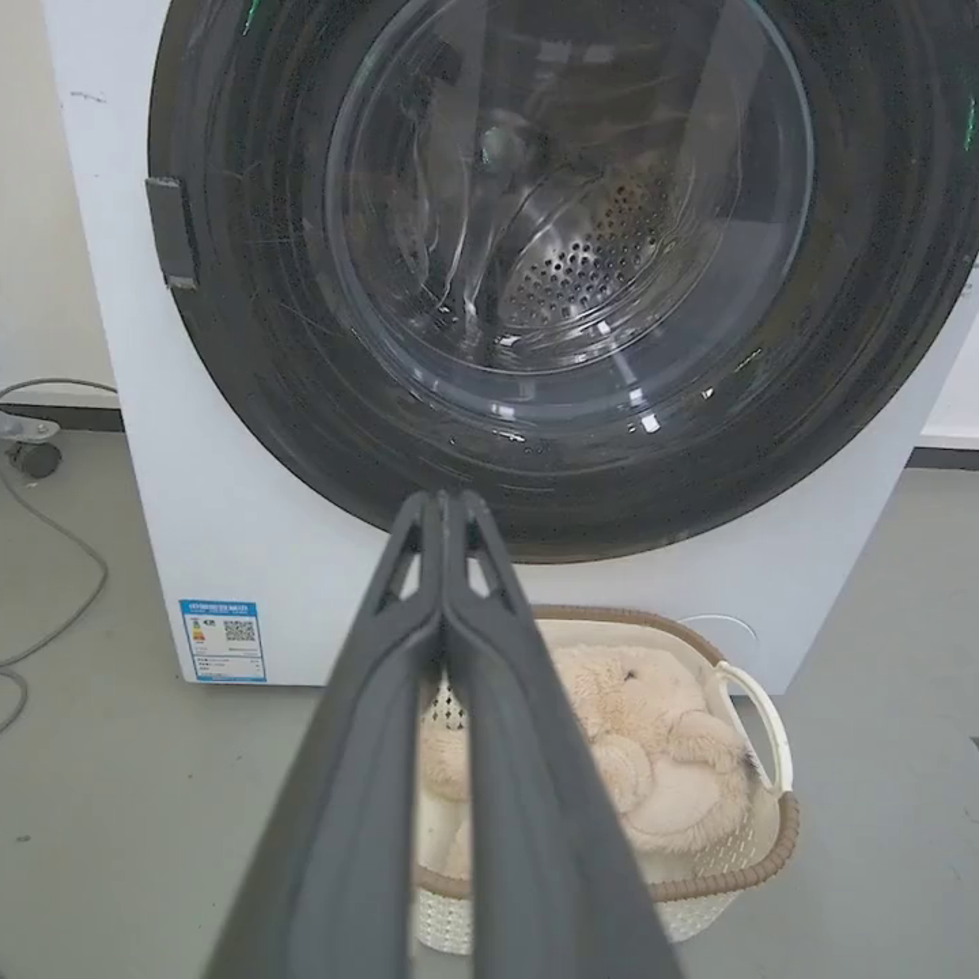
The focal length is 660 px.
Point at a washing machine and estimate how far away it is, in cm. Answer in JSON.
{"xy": [551, 253], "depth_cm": 48.7}
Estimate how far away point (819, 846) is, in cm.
58.2
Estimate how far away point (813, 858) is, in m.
0.571
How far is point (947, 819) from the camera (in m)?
0.607
